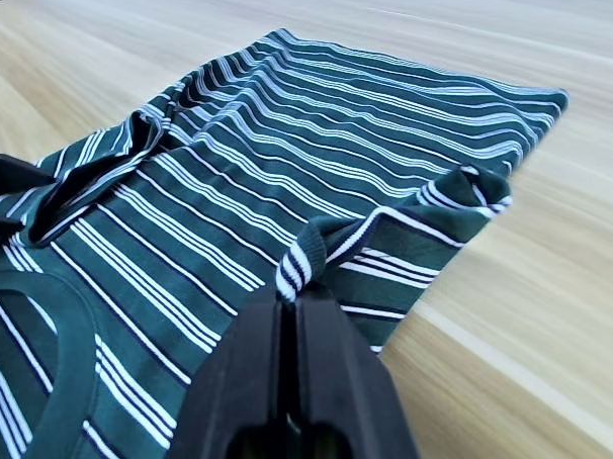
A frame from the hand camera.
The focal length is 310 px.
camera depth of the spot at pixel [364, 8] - 393 millimeters
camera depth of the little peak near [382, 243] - 109 millimeters
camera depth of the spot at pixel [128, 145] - 225 millimeters
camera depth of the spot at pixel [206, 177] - 207 millimeters
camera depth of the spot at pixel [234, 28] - 388 millimeters
